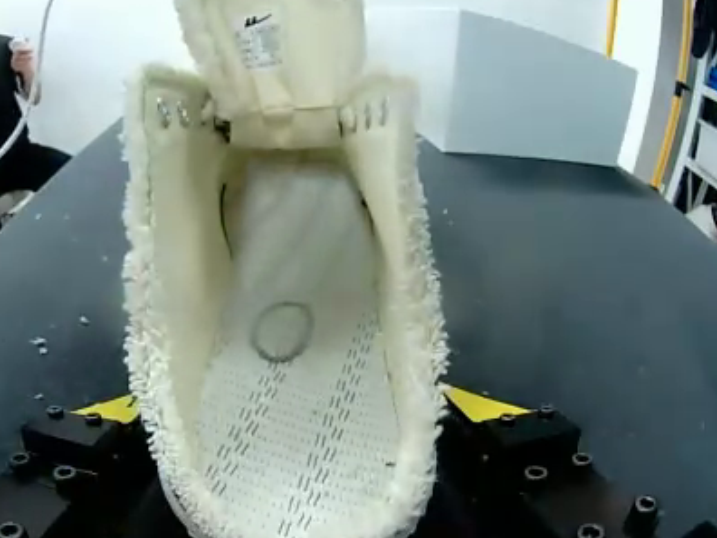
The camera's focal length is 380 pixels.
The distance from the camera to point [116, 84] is 126.3 cm.
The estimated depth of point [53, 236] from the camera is 18.6 cm.
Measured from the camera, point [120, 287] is 15.9 cm away.
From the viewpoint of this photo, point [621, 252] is 24.1 cm away.
